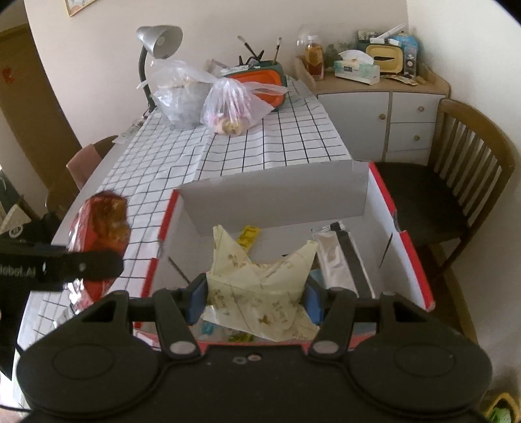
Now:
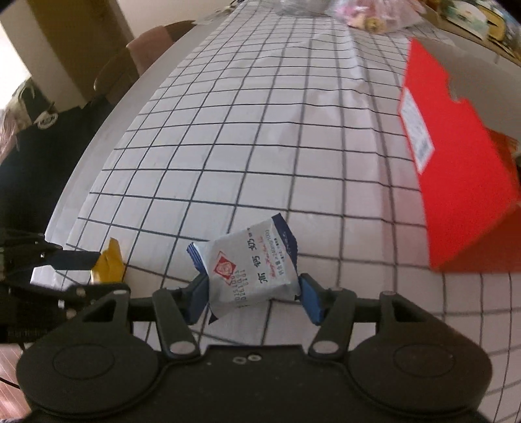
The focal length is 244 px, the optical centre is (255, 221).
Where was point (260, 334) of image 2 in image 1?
hidden
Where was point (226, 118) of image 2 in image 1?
hidden
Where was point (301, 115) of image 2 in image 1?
[137, 252]
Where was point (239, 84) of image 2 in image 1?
hidden
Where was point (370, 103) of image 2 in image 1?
hidden
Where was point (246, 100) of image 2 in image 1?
hidden
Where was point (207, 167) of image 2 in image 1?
hidden
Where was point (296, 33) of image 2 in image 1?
[169, 157]
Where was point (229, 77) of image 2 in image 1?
hidden
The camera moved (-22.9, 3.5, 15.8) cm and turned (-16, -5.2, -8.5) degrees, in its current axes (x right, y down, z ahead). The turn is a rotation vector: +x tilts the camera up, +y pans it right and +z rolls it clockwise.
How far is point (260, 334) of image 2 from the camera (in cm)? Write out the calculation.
In image 1: hidden, so can't triangulate
Depth ≈ 16.1 cm
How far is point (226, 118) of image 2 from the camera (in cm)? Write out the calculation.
In image 1: hidden, so can't triangulate
Depth ≈ 28.1 cm
